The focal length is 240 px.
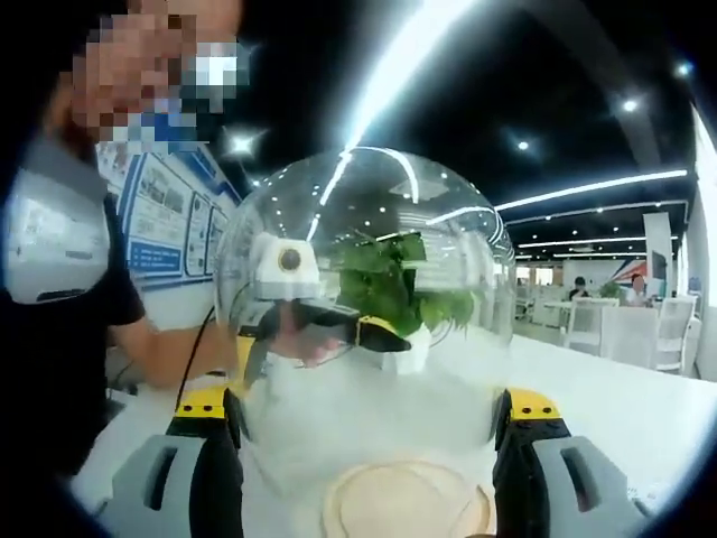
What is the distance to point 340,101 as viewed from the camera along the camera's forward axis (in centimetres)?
209.1

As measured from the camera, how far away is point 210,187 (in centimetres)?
280.0

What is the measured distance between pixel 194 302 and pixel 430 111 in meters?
3.772

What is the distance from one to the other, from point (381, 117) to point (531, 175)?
239.9 centimetres

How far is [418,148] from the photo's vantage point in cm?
288.1

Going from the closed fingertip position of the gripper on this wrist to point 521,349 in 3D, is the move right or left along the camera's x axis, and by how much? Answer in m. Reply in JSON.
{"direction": "right", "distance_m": 0.540}

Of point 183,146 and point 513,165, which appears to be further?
point 513,165

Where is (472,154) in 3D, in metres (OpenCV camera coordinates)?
(1.440, -1.699, 2.727)

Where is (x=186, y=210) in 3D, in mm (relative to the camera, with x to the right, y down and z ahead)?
(-2196, -817, 2180)

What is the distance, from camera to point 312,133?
2706 millimetres

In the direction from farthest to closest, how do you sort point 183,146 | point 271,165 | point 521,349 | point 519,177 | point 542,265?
point 542,265 > point 271,165 > point 519,177 > point 183,146 > point 521,349

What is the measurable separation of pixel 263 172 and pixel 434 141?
2.943m

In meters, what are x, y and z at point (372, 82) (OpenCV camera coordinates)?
(0.047, -1.858, 1.697)

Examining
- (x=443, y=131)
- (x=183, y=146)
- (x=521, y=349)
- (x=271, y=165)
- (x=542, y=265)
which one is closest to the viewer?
(x=521, y=349)

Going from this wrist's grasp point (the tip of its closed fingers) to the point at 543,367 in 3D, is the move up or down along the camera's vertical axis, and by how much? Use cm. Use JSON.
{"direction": "down", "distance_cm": 19.9}

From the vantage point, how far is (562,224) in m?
3.708

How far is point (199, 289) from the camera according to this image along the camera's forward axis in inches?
109.94

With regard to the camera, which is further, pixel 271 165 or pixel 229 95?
pixel 271 165

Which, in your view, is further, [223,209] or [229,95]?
[223,209]

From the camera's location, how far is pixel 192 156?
1.988 m

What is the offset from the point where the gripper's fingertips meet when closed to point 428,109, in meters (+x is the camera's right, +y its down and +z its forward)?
(0.662, -1.917, 1.958)

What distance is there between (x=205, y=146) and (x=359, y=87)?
2134 mm

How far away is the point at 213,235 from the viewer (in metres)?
3.269

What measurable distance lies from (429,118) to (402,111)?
12.80 inches

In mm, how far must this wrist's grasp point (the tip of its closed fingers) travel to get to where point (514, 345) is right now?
832

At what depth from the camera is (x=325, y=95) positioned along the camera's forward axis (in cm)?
200.2

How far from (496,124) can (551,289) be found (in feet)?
12.667
